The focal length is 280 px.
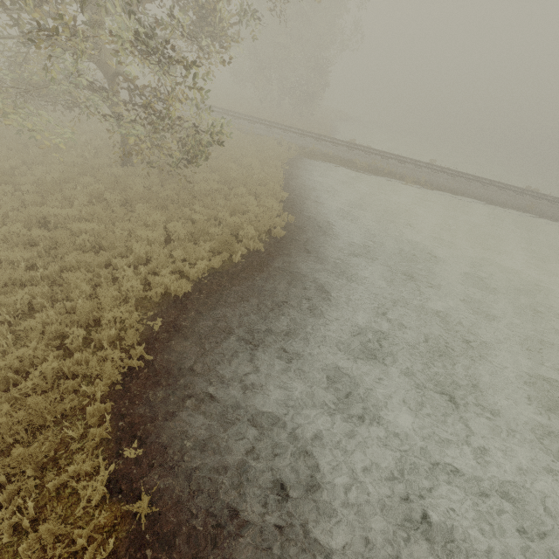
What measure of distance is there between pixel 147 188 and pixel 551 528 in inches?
586

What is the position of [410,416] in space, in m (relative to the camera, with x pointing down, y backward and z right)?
(3.15, -6.45, 3.01)

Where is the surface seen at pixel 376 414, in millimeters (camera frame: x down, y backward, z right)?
(3036, -6289, 2191)

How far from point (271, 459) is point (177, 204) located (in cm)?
914

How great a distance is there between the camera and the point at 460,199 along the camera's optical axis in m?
21.4

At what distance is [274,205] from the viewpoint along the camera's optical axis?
39.8 feet

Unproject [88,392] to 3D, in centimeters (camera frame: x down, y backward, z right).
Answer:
(208, -514, -351)

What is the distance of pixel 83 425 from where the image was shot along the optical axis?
4.66m

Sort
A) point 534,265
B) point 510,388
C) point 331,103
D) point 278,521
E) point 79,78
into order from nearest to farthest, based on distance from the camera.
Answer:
point 278,521, point 79,78, point 510,388, point 534,265, point 331,103

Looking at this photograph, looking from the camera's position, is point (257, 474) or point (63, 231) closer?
point (257, 474)

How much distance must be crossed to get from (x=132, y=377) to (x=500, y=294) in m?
13.8

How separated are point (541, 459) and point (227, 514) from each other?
23.3 feet

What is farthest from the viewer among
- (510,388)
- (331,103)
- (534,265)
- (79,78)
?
(331,103)

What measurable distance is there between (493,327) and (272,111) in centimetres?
2978

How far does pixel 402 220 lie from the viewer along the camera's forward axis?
1585 centimetres

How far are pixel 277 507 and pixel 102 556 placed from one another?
8.08 feet

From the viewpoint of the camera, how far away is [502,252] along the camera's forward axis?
15695 mm

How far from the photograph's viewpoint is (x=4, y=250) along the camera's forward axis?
264 inches

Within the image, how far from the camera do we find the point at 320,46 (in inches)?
1001

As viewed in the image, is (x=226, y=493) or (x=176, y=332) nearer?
(x=226, y=493)

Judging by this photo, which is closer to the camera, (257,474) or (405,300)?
(257,474)

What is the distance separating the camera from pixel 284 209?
13.2m

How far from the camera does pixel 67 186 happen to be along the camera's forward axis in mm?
10164
